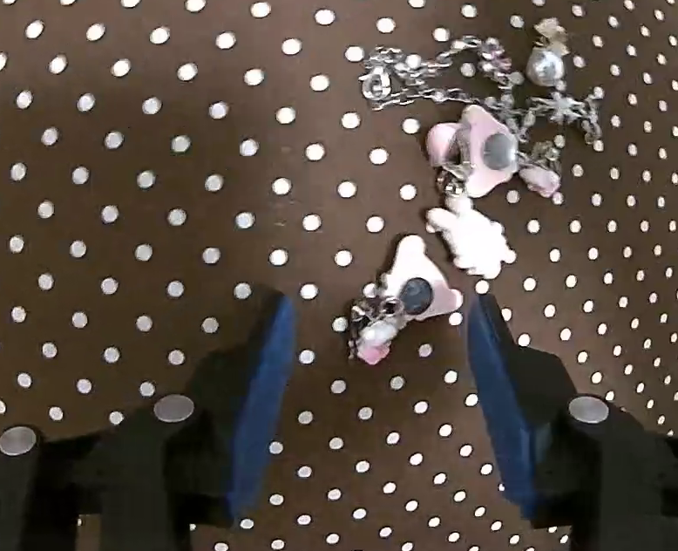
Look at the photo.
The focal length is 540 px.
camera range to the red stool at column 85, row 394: not in view
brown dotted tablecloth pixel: column 31, row 136
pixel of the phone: not in this picture
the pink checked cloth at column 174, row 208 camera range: not in frame
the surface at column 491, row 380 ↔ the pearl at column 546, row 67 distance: 9 cm
